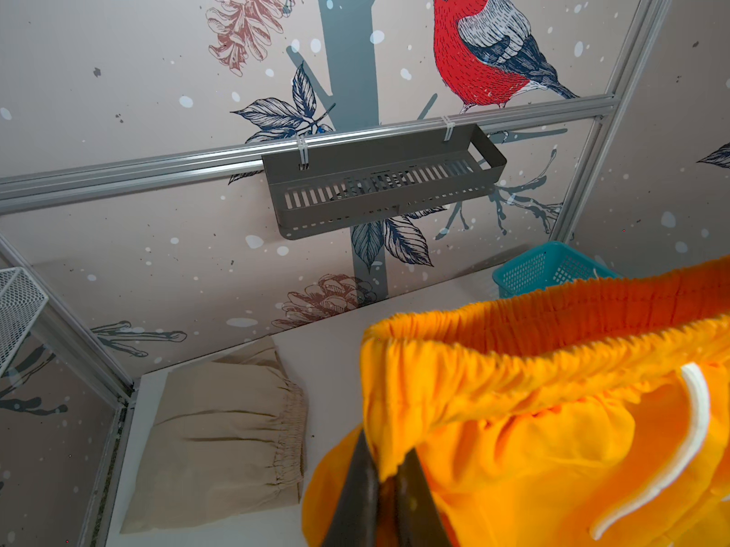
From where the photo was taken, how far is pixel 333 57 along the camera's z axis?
501mm

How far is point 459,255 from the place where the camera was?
0.867 meters

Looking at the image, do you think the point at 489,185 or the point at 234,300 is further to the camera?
the point at 234,300

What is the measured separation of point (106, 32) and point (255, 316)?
51.7 cm

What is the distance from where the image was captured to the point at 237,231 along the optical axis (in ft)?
2.022

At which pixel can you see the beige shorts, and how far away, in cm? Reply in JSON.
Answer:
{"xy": [221, 436], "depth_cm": 54.7}

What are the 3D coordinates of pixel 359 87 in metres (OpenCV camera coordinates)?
(-0.008, -0.308, 0.540)

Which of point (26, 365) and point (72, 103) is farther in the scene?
point (26, 365)

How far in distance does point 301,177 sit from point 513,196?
1.871 ft

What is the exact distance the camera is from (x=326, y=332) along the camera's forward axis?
76.5 cm

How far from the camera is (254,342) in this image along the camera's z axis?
75.2 cm

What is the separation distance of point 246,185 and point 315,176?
0.130 m

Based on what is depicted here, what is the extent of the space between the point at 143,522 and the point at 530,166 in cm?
99.2

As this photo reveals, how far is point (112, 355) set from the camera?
0.675 m

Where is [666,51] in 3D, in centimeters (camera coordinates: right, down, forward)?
(61.4, -42.3, 58.1)

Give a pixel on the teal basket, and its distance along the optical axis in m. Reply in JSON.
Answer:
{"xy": [542, 267], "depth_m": 0.818}

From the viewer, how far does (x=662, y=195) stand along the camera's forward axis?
2.114ft

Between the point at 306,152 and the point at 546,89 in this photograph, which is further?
the point at 546,89

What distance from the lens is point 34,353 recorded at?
54.7 centimetres
